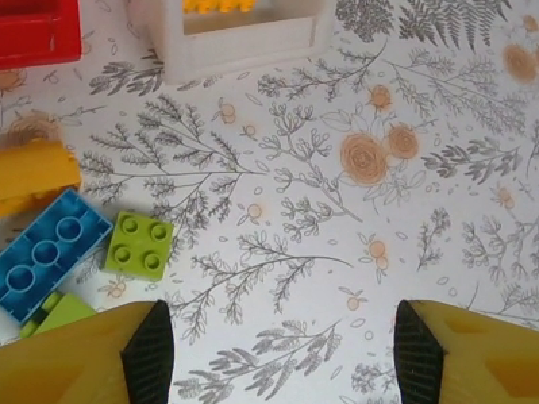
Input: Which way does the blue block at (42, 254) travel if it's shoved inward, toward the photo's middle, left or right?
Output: Right
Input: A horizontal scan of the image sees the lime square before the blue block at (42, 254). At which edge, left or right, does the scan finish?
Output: Left
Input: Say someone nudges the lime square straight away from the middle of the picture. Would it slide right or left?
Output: Left
